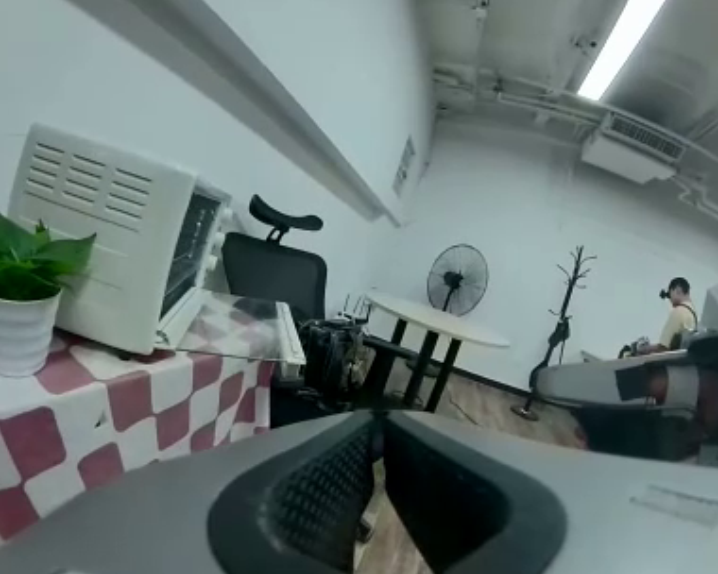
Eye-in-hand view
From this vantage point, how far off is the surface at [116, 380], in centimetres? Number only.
28.2

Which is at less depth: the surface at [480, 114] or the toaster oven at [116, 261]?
toaster oven at [116, 261]

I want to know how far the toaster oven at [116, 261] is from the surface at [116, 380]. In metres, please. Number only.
0.144

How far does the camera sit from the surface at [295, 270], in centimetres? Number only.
124.9

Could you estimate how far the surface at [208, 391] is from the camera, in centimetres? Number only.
45.2

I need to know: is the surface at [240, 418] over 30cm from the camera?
yes

